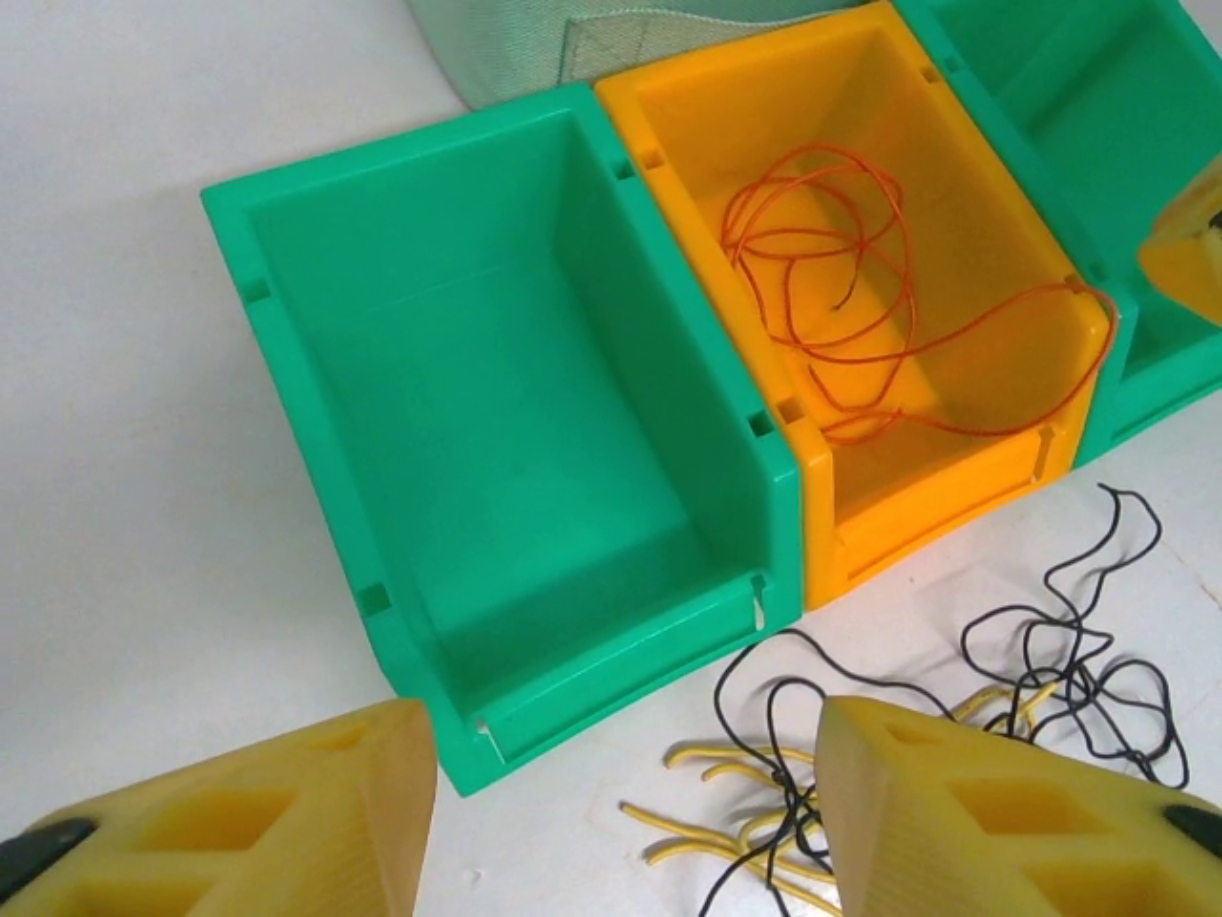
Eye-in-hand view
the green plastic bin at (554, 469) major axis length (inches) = 7.1
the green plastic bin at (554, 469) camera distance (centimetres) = 27.5
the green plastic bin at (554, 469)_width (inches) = 4.6
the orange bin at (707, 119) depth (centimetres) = 26.6
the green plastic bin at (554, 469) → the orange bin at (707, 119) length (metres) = 0.136
